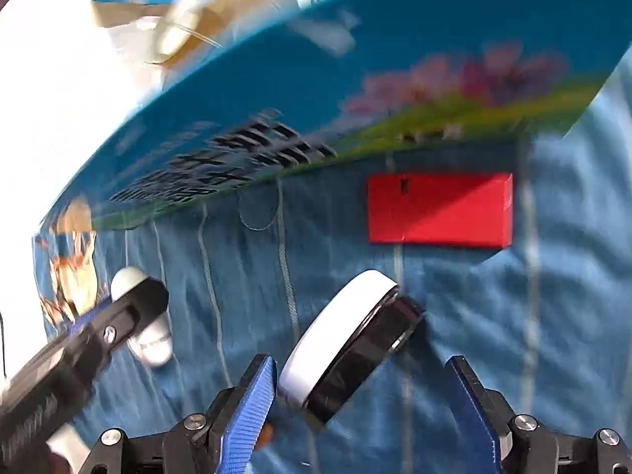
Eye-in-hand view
[request] How far should the jaws open to grab the red flat box (cm)? Leave out the unit.
[reply] 4.0
